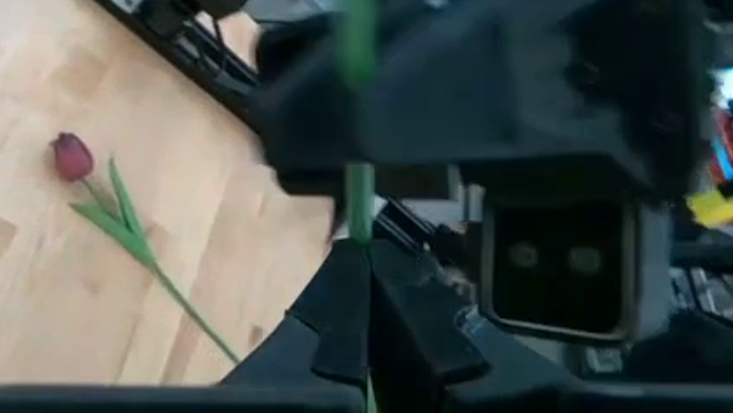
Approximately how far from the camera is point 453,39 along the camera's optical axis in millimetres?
103

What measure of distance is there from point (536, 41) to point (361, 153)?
45 mm

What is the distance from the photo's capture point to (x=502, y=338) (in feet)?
0.231

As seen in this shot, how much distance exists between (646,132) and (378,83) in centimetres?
6.4

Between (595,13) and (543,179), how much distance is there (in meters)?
0.036

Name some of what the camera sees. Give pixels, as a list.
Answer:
- thin stem (354, 65)

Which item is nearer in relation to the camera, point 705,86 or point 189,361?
point 705,86

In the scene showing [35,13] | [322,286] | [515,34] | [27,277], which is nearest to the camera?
[322,286]

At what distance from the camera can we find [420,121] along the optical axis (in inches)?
3.90

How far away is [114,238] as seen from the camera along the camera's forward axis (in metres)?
0.558

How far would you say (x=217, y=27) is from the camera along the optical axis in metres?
0.732

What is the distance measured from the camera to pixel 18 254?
475mm

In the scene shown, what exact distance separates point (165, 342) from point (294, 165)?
1.733 ft

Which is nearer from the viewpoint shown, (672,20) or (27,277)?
(672,20)

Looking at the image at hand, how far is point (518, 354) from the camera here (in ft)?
0.219

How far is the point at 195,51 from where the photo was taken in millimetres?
714

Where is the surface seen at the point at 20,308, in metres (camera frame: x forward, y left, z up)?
(0.463, 0.299, -0.089)

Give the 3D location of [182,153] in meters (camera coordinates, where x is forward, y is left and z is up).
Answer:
(0.665, 0.223, 0.065)
